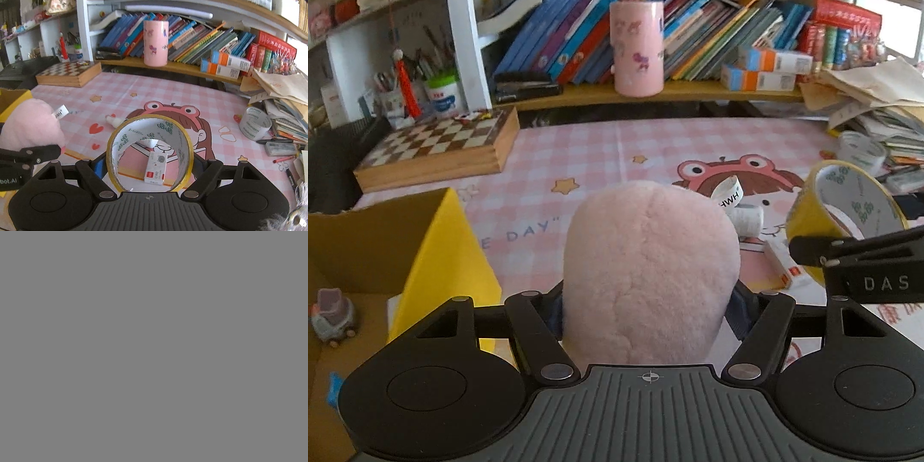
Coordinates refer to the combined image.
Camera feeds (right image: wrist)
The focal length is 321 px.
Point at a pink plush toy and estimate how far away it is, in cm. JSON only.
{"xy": [650, 273], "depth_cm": 9.8}
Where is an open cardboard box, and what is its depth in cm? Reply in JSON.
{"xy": [436, 247], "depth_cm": 15.8}
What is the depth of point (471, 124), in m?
0.437
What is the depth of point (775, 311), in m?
0.085
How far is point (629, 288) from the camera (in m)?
0.096
